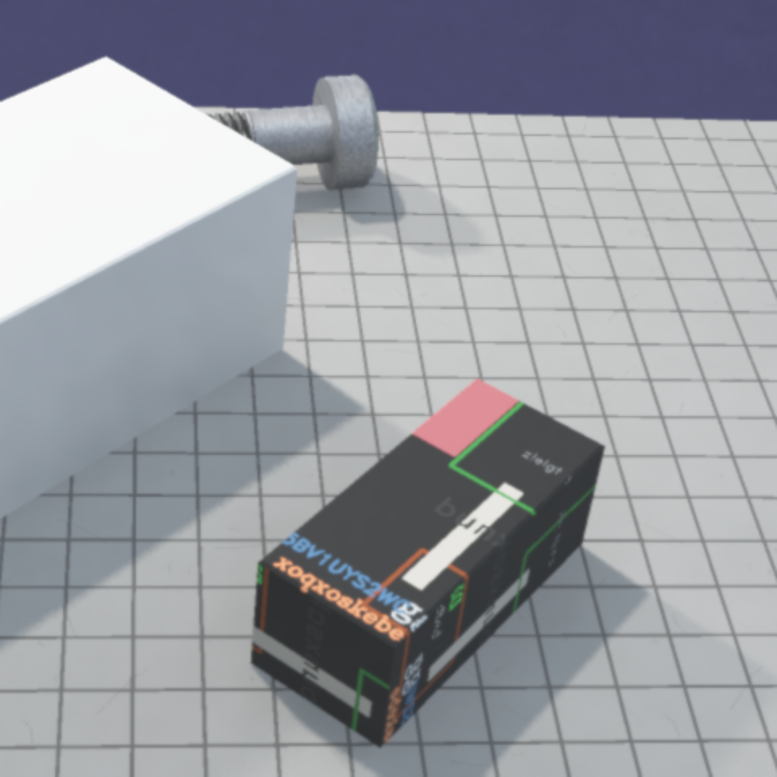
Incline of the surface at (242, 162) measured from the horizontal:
0°
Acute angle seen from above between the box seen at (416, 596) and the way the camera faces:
32°
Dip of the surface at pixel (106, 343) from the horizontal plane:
90°
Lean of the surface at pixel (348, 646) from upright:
0°
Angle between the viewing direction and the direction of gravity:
50°
